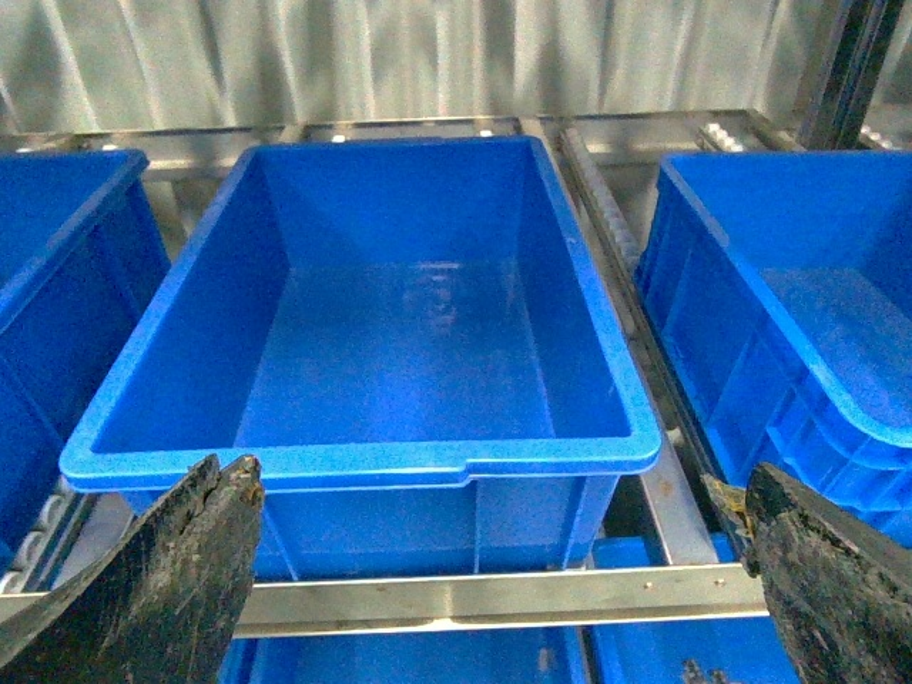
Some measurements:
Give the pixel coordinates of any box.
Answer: (362, 465)
